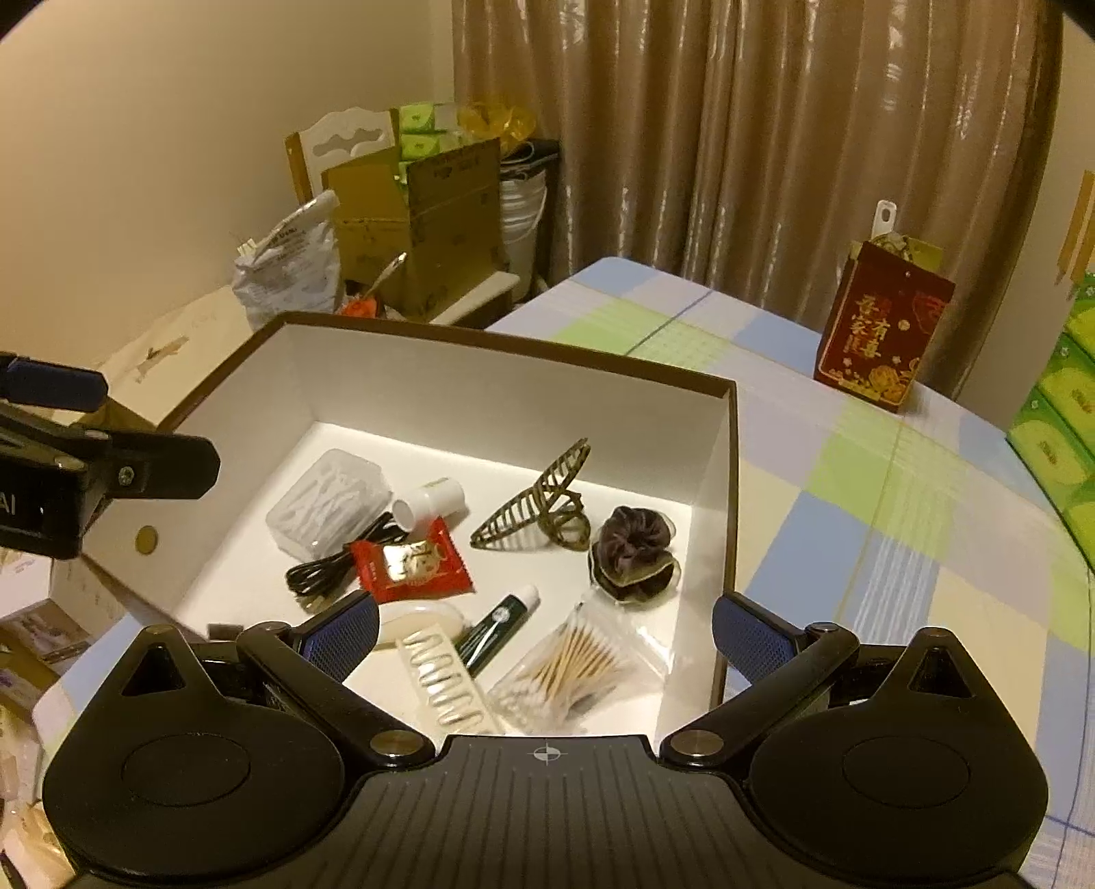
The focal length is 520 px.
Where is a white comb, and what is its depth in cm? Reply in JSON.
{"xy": [445, 687], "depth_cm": 24.8}
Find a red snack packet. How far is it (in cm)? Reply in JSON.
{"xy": [411, 565], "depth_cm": 31.8}
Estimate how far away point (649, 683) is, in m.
0.287
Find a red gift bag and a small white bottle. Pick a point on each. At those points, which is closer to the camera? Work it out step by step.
Red gift bag: pixel (879, 329), depth: about 42.3 cm
Small white bottle: pixel (431, 502), depth: about 34.6 cm
Depths: 34.6 < 42.3
Answer: small white bottle
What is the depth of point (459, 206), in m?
1.169
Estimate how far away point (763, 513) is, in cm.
37.8
